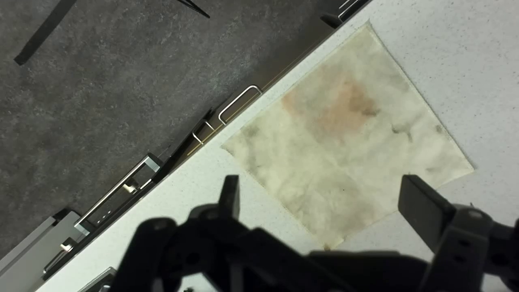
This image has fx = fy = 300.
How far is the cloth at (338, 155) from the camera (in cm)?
49.2
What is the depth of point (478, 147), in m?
0.461
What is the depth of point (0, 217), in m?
1.875
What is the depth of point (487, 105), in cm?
43.1
